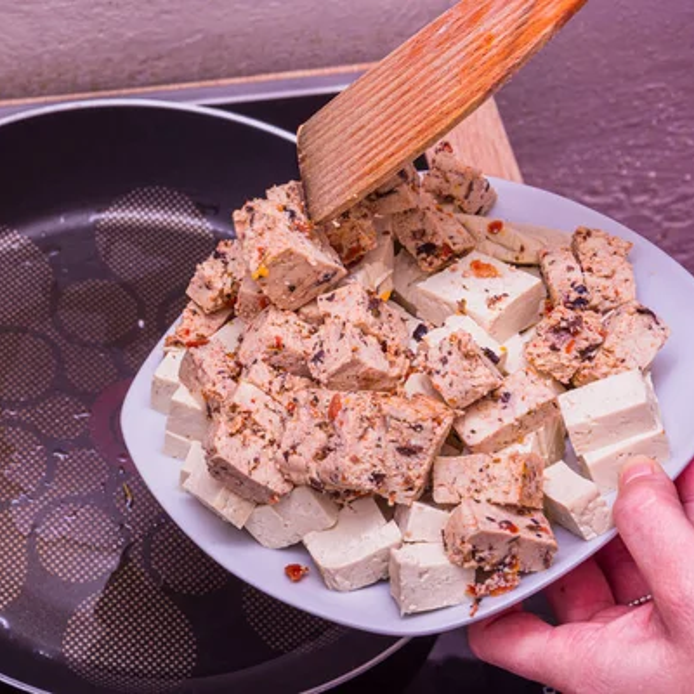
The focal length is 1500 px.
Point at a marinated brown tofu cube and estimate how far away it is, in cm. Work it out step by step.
Pixel: (285, 248)
Endpoints: (261, 200), (311, 299)
Apparent size = sqrt((311 - 261)^2 + (299 - 200)^2) = 111 px
True size ≈ 2.7 cm
Depth = focal length * true size / apparent size = 1500 * 2.7 / 111 = 36.5 cm
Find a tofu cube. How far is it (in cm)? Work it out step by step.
Pixel: (483, 295)
Endpoints: (415, 288), (543, 301)
Apparent size = sqrt((543 - 415)^2 + (301 - 288)^2) = 129 px
True size ≈ 3.2 cm
Depth = focal length * true size / apparent size = 1500 * 3.2 / 129 = 37.2 cm
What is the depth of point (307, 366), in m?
0.36
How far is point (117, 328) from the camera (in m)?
0.45
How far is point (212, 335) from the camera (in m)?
0.39
